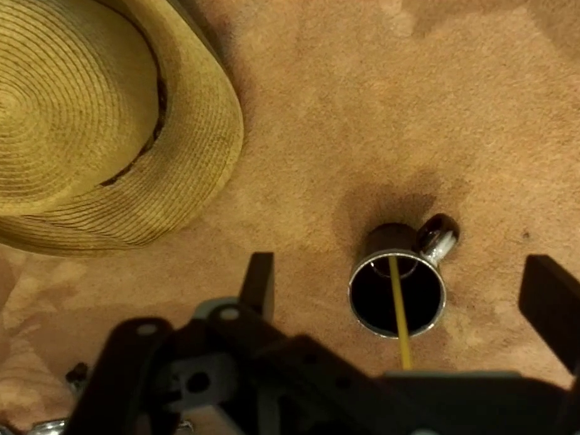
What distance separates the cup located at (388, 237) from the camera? about 14.8 in
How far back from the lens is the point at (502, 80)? about 14.4 in
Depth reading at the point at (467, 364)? about 17.6 in
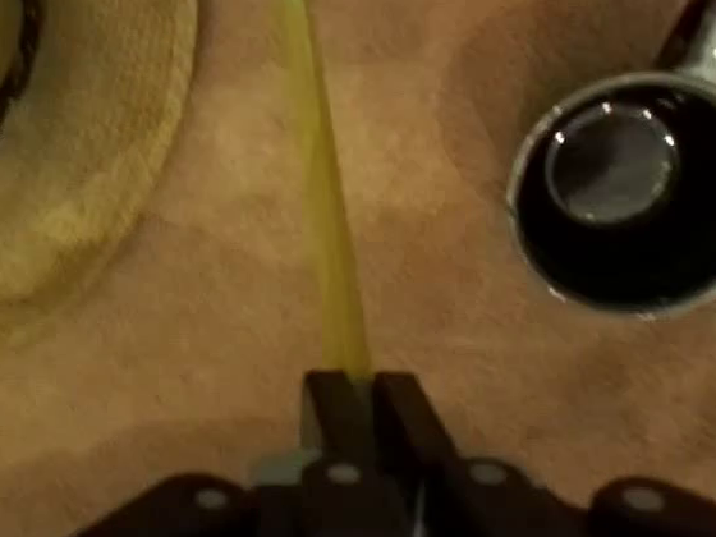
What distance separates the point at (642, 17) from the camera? about 14.8 in
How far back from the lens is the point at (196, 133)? about 16.1 in
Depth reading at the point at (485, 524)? about 4.6 in
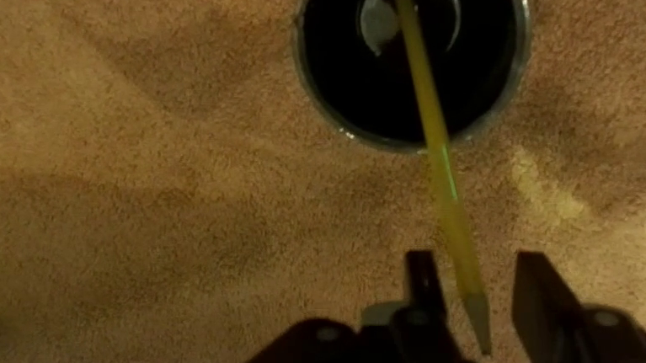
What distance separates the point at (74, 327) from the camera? about 13.7 in
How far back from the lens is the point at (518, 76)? about 7.9 in
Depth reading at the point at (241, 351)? about 13.5 in
